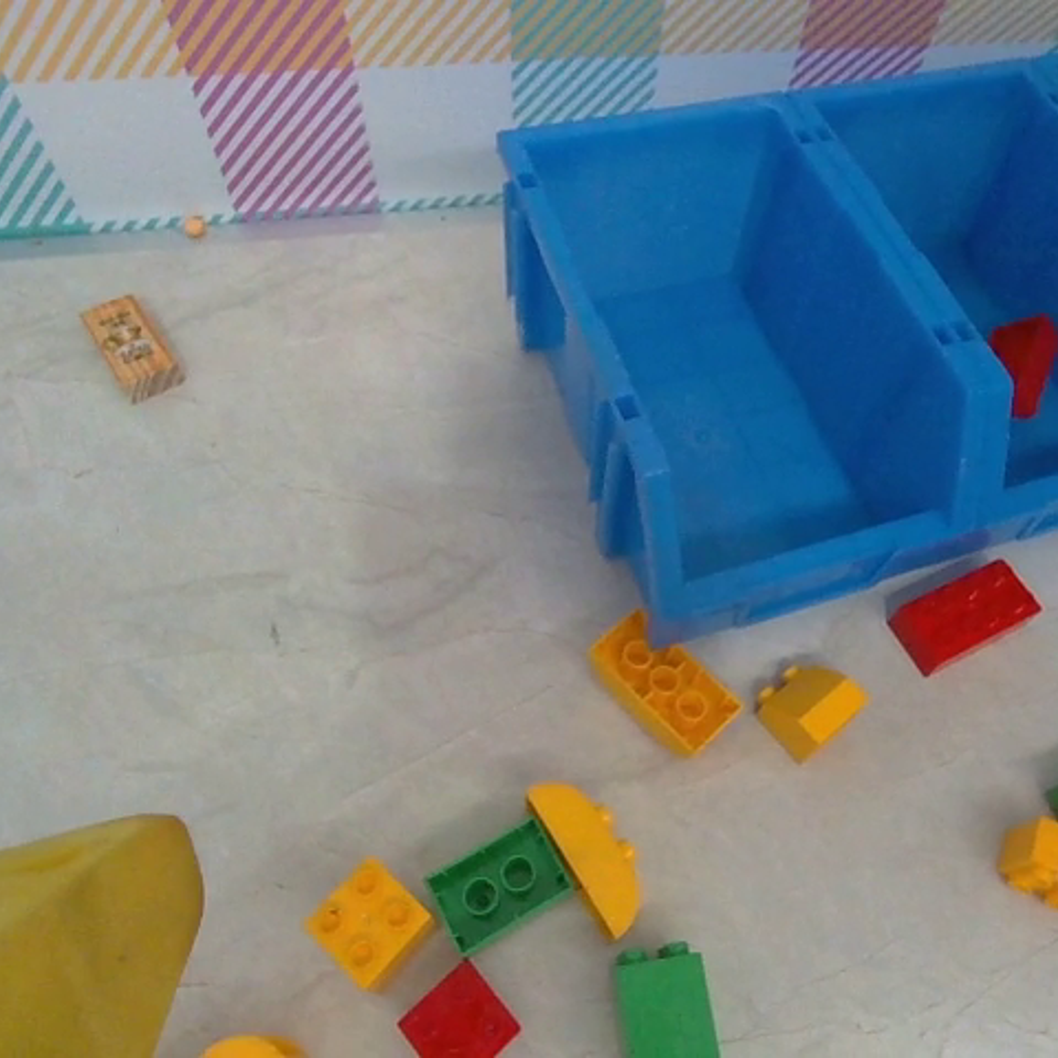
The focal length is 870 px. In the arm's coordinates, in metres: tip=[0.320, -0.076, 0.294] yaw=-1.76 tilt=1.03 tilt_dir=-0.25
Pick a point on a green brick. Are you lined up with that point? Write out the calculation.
Green brick: at (510, 880)
Where the gripper would land if lowered straight down: (553, 1023)
Offset right in the picture ≈ -0.019 m
Offset up in the picture ≈ 0.047 m
Picture right, in the arm's axes = (cos(yaw), sin(yaw)) = (cos(-1.76), sin(-1.76)) = (-0.188, -0.982)
Picture up, in the arm's axes = (-sin(yaw), cos(yaw)) = (0.982, -0.188)
Move = offset right × picture right + offset up × picture up = -0.019 × (-0.188, -0.982) + 0.047 × (0.982, -0.188) = (0.050, 0.010) m
Goal = tip + move = (0.320, -0.076) + (0.050, 0.010) = (0.370, -0.066) m
Length of the move = √(0.050² + 0.010²) = 0.051 m
Lined up (within 0.02 m)? 0.051 ≥ 0.02, so no
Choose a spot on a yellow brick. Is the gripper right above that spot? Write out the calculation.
Yellow brick: at (373, 924)
Where the gripper would land if lowered straight down: (553, 1023)
Offset right in the picture ≈ -0.064 m
Offset up in the picture ≈ 0.027 m
Picture right, in the arm's axes = (cos(yaw), sin(yaw)) = (cos(-1.76), sin(-1.76)) = (-0.188, -0.982)
Picture up, in the arm's axes = (-sin(yaw), cos(yaw)) = (0.982, -0.188)
Move = offset right × picture right + offset up × picture up = -0.064 × (-0.188, -0.982) + 0.027 × (0.982, -0.188) = (0.039, 0.058) m
Goal = tip + move = (0.320, -0.076) + (0.039, 0.058) = (0.359, -0.018) m
Length of the move = √(0.039² + 0.058²) = 0.070 m
Lined up (within 0.02 m)? 0.070 ≥ 0.02, so no
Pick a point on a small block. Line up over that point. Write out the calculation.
Small block: at (984, 605)
Where the gripper would land if lowered straight down: (553, 1023)
Offset right in the picture ≈ 0.196 m
Offset up in the picture ≈ 0.170 m
Picture right, in the arm's axes = (cos(yaw), sin(yaw)) = (cos(-1.76), sin(-1.76)) = (-0.188, -0.982)
Picture up, in the arm's axes = (-sin(yaw), cos(yaw)) = (0.982, -0.188)
Move = offset right × picture right + offset up × picture up = 0.196 × (-0.188, -0.982) + 0.170 × (0.982, -0.188) = (0.130, -0.224) m
Goal = tip + move = (0.320, -0.076) + (0.130, -0.224) = (0.450, -0.300) m
Length of the move = √(0.130² + (-0.224)²) = 0.259 m
Lined up to begin with (within 0.02 m)? 0.259 ≥ 0.02, so no
